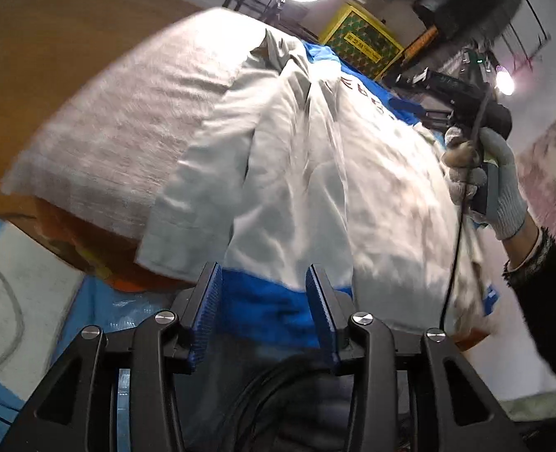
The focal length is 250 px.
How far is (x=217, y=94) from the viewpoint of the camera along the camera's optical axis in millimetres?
266

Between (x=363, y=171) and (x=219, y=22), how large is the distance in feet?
1.407

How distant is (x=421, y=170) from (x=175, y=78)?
0.528m

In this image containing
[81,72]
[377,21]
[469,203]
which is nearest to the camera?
[469,203]

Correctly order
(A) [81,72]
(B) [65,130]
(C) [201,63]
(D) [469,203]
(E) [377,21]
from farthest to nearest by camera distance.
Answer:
1. (E) [377,21]
2. (A) [81,72]
3. (C) [201,63]
4. (D) [469,203]
5. (B) [65,130]

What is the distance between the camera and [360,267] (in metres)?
0.260

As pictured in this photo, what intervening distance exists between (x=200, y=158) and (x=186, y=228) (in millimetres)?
67

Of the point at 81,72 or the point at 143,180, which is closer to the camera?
the point at 143,180

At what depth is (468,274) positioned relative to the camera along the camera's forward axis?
1.332ft

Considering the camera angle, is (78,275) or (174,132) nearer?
(174,132)

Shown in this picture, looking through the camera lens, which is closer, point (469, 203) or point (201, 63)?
point (469, 203)

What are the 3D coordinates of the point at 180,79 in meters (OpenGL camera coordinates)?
(-0.120, 0.180, -0.262)

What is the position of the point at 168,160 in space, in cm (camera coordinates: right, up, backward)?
(-9.8, 5.7, -20.7)

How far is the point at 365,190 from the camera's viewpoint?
1.097 feet

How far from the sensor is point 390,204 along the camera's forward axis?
0.352 meters

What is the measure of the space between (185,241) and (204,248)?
0.015m

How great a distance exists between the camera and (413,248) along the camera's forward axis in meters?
0.331

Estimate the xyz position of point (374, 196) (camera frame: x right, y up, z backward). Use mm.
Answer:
(137, 39, -340)

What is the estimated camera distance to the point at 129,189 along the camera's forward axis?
0.182m

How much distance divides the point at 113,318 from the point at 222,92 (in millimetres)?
379

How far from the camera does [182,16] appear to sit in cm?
96.5

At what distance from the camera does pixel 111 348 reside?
0.063m

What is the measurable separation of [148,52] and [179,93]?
108mm
